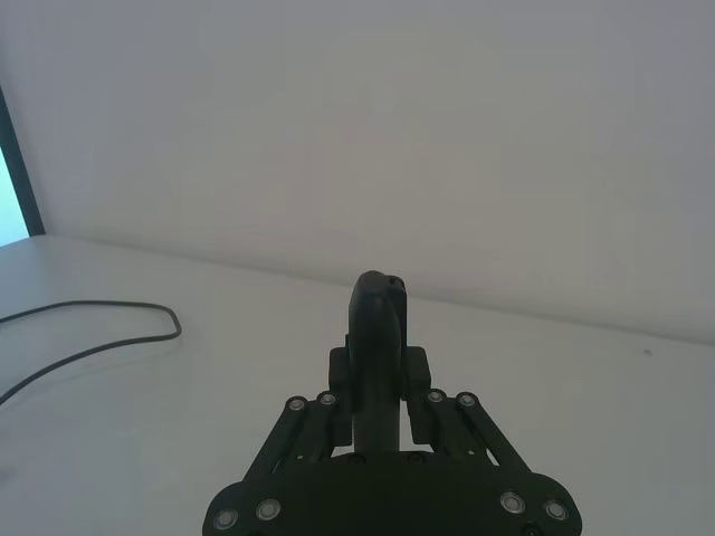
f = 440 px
Seen from the camera, the spot at (x=239, y=516) lies at a depth of 4 inches.
Measured in 3D, the distance from the spot at (x=239, y=516) to the spot at (x=50, y=276) is 24 inches.
The straight-line distance between the spot at (x=85, y=474) and the spot at (x=698, y=327) is 24 inches.
